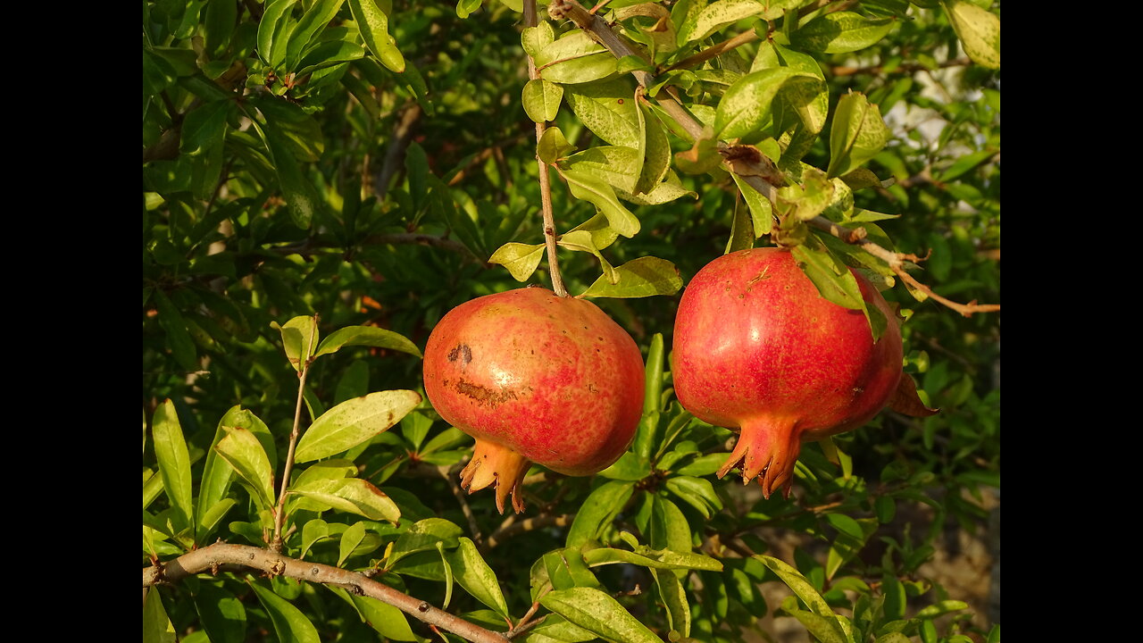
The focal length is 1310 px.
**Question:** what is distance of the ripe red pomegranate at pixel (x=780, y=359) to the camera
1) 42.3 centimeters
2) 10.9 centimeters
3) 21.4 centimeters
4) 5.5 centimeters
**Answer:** 1

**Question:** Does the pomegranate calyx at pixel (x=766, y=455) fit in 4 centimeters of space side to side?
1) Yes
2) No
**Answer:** 1

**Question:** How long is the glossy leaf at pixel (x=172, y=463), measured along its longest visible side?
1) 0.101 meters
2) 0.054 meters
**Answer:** 2

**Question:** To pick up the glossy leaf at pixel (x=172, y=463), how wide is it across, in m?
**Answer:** 0.014 meters

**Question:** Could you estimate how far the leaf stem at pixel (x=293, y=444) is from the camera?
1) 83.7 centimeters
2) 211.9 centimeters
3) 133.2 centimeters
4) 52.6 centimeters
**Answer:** 4

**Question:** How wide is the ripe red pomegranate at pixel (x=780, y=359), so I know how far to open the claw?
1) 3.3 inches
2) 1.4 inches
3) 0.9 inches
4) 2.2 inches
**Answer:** 1

